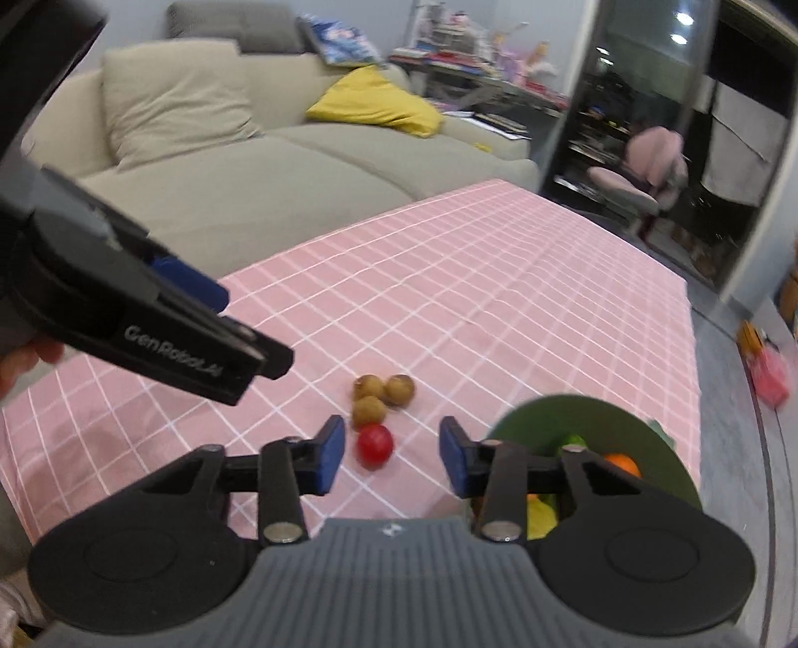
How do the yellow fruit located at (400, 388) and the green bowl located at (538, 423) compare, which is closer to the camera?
The green bowl is closer.
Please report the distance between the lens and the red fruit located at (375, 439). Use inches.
Depth: 10.3 inches.
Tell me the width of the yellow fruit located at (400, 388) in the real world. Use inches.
Around 1.0 inches, I'd say.
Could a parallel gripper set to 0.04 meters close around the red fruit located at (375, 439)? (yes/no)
Yes.
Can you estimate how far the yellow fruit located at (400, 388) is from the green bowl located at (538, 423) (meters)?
My estimate is 0.115 meters.
